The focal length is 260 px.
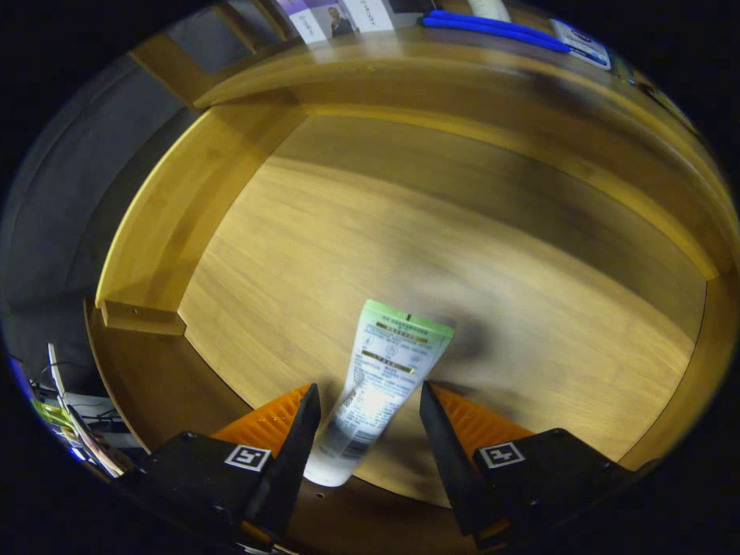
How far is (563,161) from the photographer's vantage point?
5.24 inches

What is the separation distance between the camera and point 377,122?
205 millimetres

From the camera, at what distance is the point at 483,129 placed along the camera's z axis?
156mm

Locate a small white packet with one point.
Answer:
[581, 43]

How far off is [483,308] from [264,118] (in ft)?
0.899

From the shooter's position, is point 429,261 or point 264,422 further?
point 429,261

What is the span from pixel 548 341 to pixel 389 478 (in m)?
0.148

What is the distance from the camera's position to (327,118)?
22.7 cm

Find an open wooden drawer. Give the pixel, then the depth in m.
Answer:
(174, 222), 0.173 m

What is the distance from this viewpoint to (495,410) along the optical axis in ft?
0.398

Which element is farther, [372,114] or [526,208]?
[372,114]

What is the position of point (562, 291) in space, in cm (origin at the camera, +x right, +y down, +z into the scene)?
(12.0, 0.9, 12.8)

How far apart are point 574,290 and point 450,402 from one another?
11.0 cm

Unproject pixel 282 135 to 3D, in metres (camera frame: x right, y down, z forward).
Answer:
(-0.095, -0.178, 0.228)

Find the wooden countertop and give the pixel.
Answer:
(406, 57)

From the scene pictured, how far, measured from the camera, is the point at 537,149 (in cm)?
14.0

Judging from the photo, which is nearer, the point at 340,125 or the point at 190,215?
the point at 190,215

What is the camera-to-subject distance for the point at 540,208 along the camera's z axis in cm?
14.4

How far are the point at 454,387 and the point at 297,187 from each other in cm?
21.3

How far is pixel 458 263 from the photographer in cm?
15.2
